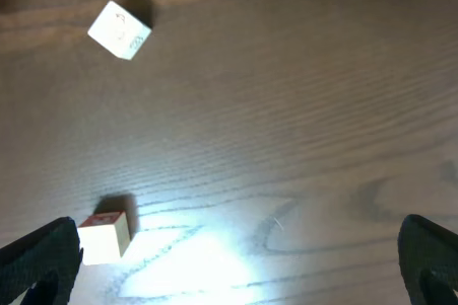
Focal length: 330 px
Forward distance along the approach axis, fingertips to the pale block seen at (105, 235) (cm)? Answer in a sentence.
Depth-wise, along the approach, the pale block seen at (105, 235) lies in front of the fingers by 12.1 cm.
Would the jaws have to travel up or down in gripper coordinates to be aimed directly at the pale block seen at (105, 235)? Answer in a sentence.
For pointing at the pale block seen at (105, 235), the required vertical shift in the gripper's frame is down.
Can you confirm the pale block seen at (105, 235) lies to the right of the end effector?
No
